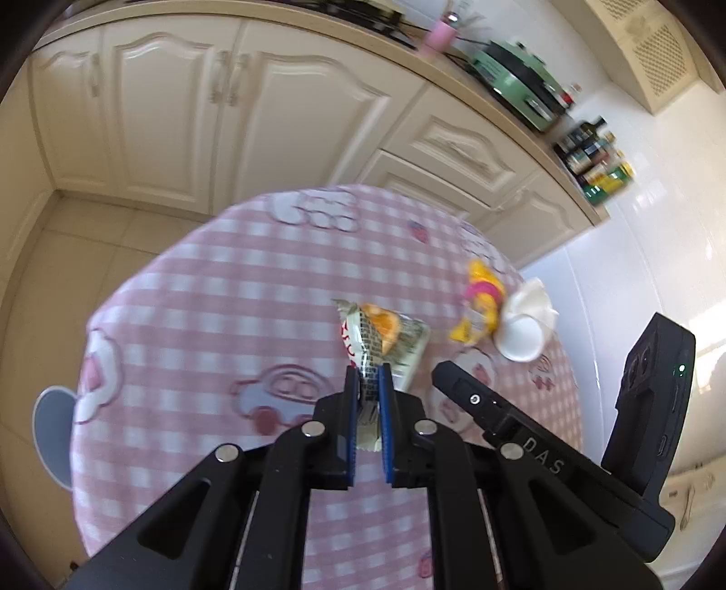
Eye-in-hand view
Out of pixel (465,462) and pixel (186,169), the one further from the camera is pixel (186,169).
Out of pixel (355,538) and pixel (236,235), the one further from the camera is pixel (236,235).
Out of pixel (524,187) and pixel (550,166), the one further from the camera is pixel (524,187).
